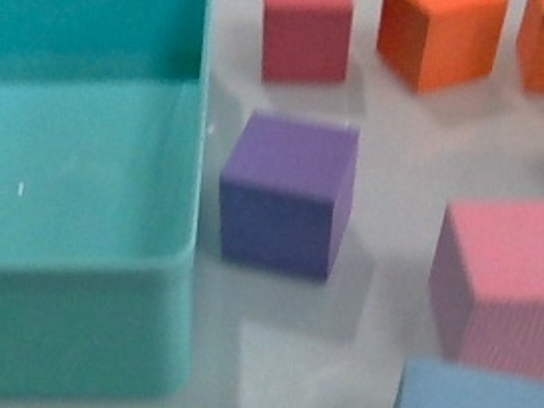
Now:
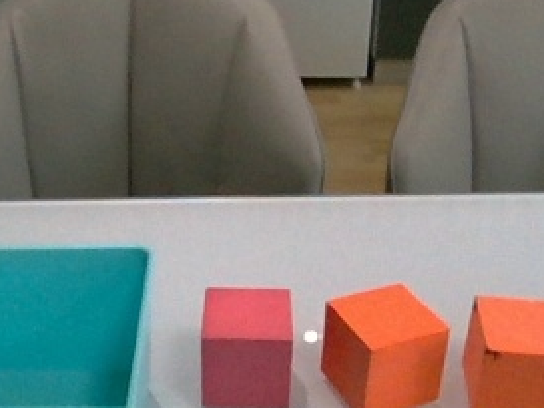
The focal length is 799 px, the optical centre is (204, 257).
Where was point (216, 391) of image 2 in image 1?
[276, 63]
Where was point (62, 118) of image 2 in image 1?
out of view
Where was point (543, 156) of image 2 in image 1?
out of view
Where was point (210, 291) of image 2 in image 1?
out of view
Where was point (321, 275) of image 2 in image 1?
out of view
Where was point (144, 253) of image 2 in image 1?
out of view
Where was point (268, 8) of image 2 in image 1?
out of view
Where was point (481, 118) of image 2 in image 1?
out of view
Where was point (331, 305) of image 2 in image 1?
out of view
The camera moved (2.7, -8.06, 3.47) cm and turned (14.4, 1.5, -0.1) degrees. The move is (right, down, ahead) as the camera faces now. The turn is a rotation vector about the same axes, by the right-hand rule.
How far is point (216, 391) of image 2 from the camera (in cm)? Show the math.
In image 1: (276, 63)
Lens distortion: small
With the camera's turn undone = (276, 63) rotated by (-14.4, -1.5, 0.1) degrees = (253, 268)
Disparity in y = 268 - 391 = -123 px
Pixels from centre = 268 - 257 = 11 px
Depth = (focal length * move down - pixels from centre * move ahead) / disparity = (799 * (-8.06) - 11 * 3.47) / (-123) = (-6439.94 - 38.17) / (-123) = -6478.11 / (-123) = 52.7 cm
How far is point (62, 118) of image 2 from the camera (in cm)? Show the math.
In image 1: out of view, so can't triangulate
Depth by eye ≈ 99.8 cm
